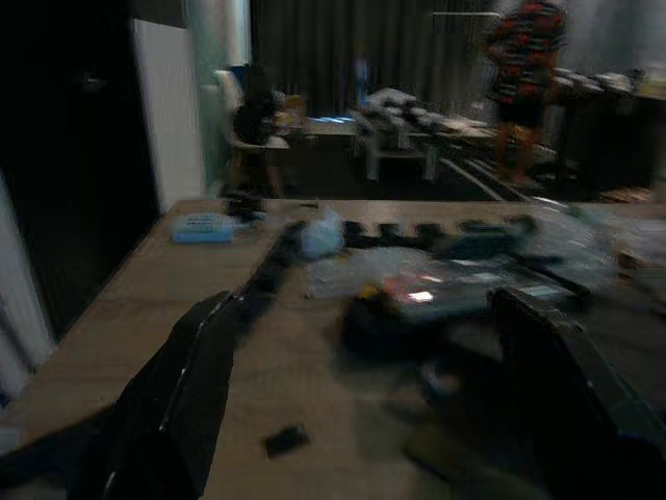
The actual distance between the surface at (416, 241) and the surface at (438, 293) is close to 0.148 metres.
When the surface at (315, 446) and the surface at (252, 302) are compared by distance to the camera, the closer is the surface at (315, 446).
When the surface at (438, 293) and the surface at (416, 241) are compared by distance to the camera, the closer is the surface at (438, 293).
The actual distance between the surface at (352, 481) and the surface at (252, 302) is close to 0.196 metres.
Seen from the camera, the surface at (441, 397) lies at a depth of 0.311 metres.
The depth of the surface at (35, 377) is 0.327 metres.
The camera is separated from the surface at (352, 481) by 0.251 metres.
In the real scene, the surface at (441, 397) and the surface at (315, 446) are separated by 0.101 metres, point to point.
